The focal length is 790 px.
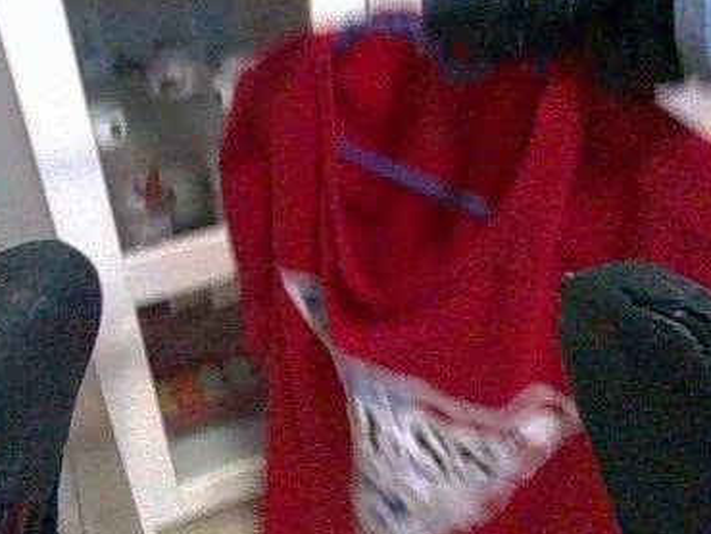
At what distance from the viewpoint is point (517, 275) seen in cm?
36.8

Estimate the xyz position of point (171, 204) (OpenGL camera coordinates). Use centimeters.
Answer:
(-20.5, 6.9, -85.6)

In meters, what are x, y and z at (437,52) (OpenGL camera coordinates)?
(0.034, 0.090, -0.332)

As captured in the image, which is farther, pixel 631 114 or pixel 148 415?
pixel 148 415

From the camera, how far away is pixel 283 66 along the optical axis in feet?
1.398

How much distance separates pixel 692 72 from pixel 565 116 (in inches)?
2.41

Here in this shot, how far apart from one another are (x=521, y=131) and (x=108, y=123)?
555 millimetres

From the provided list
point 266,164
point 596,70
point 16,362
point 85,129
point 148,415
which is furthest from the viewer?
point 148,415

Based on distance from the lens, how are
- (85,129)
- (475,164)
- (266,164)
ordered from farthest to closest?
1. (85,129)
2. (266,164)
3. (475,164)

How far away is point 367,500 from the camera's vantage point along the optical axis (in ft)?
1.704

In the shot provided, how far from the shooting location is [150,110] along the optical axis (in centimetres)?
81.5

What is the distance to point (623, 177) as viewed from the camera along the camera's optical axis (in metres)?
0.324

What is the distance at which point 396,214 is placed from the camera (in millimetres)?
419

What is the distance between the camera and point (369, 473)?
19.65 inches

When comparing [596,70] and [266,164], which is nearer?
[596,70]

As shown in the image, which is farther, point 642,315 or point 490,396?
point 490,396

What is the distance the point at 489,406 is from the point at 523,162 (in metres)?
0.142

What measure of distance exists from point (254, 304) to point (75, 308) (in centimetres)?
46.6

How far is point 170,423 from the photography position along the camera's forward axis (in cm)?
105.6

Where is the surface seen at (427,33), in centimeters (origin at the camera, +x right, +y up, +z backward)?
(3.0, 9.7, -32.6)

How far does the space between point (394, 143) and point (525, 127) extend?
0.084 meters

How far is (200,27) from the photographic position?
0.788 metres

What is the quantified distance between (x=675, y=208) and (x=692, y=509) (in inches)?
9.93
